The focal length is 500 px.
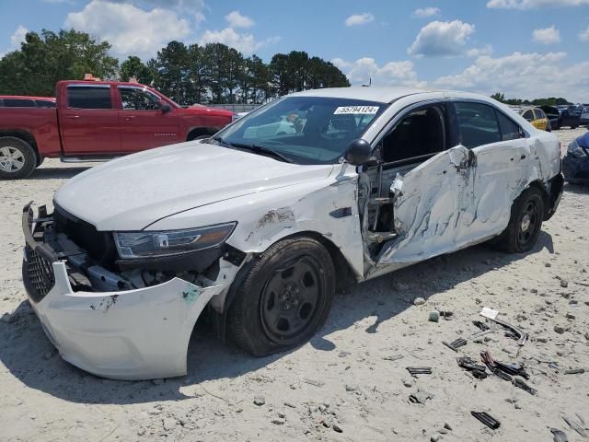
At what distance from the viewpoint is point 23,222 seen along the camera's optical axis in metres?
3.42

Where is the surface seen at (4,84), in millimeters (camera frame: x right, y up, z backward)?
(-33088, 15574, -56812)

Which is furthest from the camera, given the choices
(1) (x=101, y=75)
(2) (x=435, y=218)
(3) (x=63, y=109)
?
(1) (x=101, y=75)

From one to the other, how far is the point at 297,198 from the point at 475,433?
1.63m

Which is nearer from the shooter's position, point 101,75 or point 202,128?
point 202,128

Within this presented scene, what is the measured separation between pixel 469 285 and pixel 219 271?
265 centimetres

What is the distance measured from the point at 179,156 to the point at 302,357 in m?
1.79

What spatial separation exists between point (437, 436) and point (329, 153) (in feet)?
6.41

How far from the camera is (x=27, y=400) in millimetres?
2717

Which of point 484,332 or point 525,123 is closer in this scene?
point 484,332

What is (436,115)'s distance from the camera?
4.24 m

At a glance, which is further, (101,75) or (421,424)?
(101,75)

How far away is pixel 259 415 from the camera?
2660 mm

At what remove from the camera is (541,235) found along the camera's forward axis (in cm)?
607

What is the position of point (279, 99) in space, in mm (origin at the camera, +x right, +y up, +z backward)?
(-144, 1151, -4742)

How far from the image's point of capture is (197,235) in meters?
2.76

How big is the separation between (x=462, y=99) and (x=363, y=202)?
1.69 meters

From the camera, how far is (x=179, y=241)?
275 centimetres

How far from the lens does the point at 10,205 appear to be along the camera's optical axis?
713cm

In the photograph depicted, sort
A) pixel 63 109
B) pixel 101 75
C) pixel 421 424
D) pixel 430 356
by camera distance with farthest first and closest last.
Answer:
pixel 101 75
pixel 63 109
pixel 430 356
pixel 421 424

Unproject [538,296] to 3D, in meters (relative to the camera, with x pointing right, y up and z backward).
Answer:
(2.13, -0.65, -4.34)

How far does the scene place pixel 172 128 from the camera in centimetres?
1055

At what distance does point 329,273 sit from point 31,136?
8418mm
